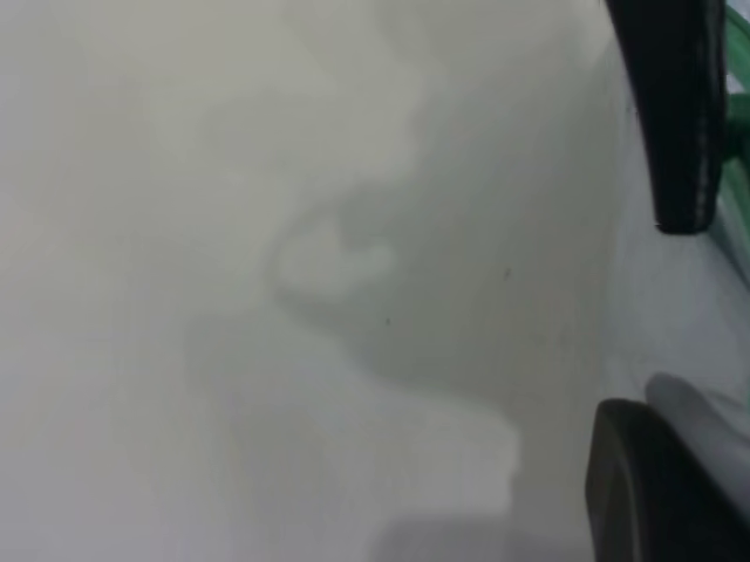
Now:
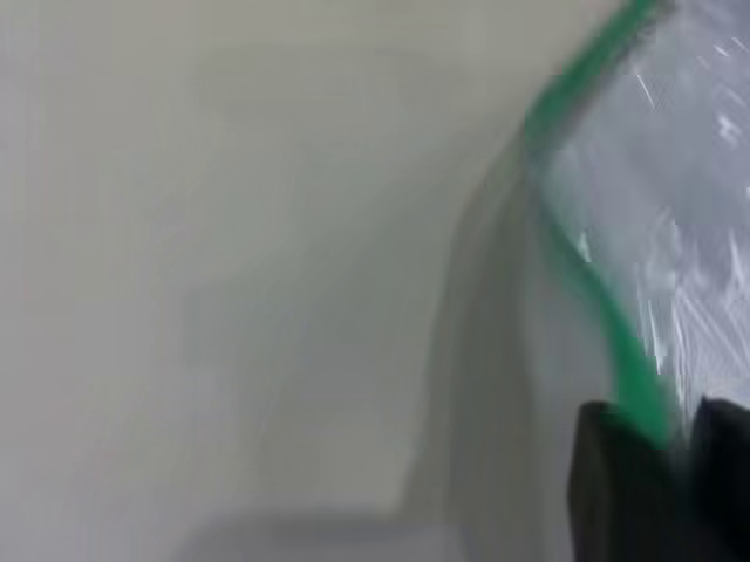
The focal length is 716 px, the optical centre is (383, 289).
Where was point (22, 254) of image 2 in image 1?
out of view
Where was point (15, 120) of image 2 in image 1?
out of view
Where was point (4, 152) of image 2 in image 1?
out of view
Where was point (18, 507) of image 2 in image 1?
out of view
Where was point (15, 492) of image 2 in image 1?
out of view
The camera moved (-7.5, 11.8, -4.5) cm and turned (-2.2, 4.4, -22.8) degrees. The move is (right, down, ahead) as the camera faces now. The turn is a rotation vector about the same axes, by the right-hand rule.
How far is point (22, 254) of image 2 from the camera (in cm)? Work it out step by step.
Same point in image 1: out of view, so can't triangulate
Depth ≈ 25.9 cm
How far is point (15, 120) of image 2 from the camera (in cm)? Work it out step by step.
Same point in image 1: out of view, so can't triangulate
Depth ≈ 27.6 cm
